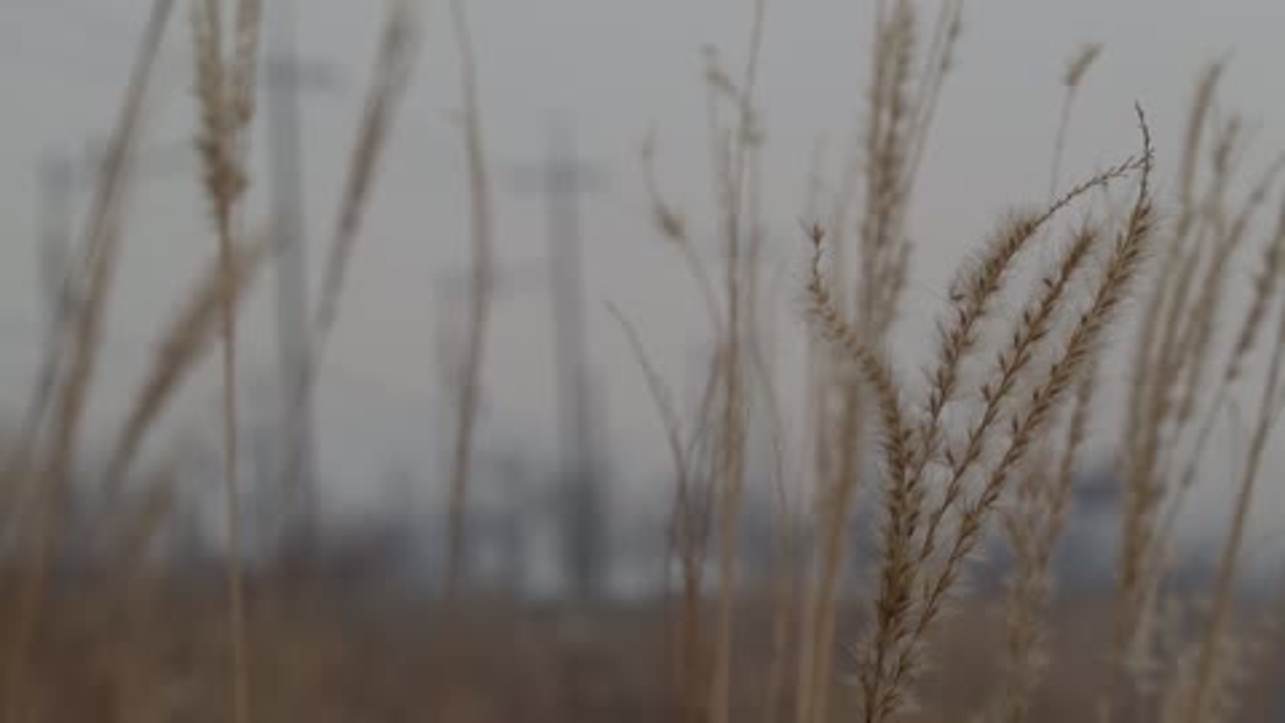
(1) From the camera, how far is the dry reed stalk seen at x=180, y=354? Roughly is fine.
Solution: 195 cm.
